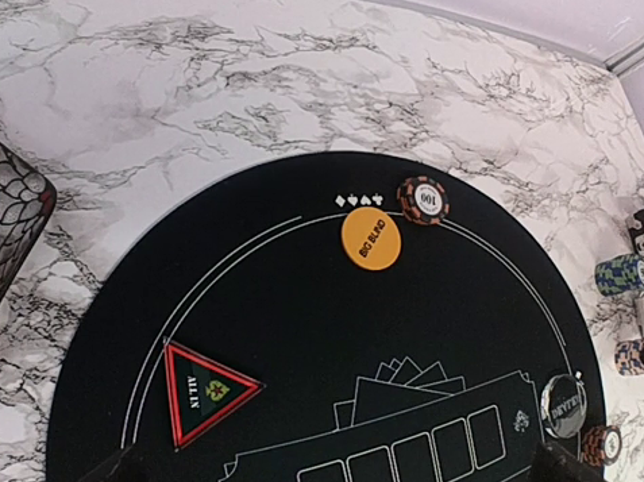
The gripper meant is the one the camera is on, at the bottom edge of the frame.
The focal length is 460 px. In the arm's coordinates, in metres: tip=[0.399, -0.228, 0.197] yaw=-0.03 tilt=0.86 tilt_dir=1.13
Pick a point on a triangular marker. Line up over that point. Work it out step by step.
Triangular marker: pixel (207, 390)
Going straight down, the gripper lands at: (209, 424)
Offset right in the picture ≈ -0.002 m
Offset up in the picture ≈ 0.021 m
Picture right, in the arm's axes = (cos(yaw), sin(yaw)) = (cos(-0.03), sin(-0.03)) = (1.000, -0.030)
Picture up, in the arm's axes = (-sin(yaw), cos(yaw)) = (0.030, 1.000)
Move = offset right × picture right + offset up × picture up = -0.002 × (1.000, -0.030) + 0.021 × (0.030, 1.000) = (-0.001, 0.021) m
New position = tip + move = (0.399, -0.228) + (-0.001, 0.021) = (0.398, -0.207) m
Distance to move = √((-0.001)² + 0.021²) = 0.021 m
Lined up before moving (within 0.02 m)? 0.021 ≥ 0.02, so no
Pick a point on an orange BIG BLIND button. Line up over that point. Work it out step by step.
Orange BIG BLIND button: pixel (369, 232)
Going straight down, the gripper lands at: (209, 424)
Offset right in the picture ≈ 0.111 m
Offset up in the picture ≈ 0.137 m
Picture right, in the arm's axes = (cos(yaw), sin(yaw)) = (cos(-0.03), sin(-0.03)) = (1.000, -0.030)
Picture up, in the arm's axes = (-sin(yaw), cos(yaw)) = (0.030, 1.000)
Move = offset right × picture right + offset up × picture up = 0.111 × (1.000, -0.030) + 0.137 × (0.030, 1.000) = (0.115, 0.134) m
New position = tip + move = (0.399, -0.228) + (0.115, 0.134) = (0.514, -0.094) m
Distance to move = √(0.115² + 0.134²) = 0.177 m
Lined up before moving (within 0.02 m)? 0.177 ≥ 0.02, so no
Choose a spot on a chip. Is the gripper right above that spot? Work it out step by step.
Chip: pixel (423, 199)
Going straight down, the gripper lands at: (209, 424)
Offset right in the picture ≈ 0.155 m
Offset up in the picture ≈ 0.168 m
Picture right, in the arm's axes = (cos(yaw), sin(yaw)) = (cos(-0.03), sin(-0.03)) = (1.000, -0.030)
Picture up, in the arm's axes = (-sin(yaw), cos(yaw)) = (0.030, 1.000)
Move = offset right × picture right + offset up × picture up = 0.155 × (1.000, -0.030) + 0.168 × (0.030, 1.000) = (0.160, 0.163) m
New position = tip + move = (0.399, -0.228) + (0.160, 0.163) = (0.559, -0.065) m
Distance to move = √(0.160² + 0.163²) = 0.228 m
Lined up (within 0.02 m)? 0.228 ≥ 0.02, so no
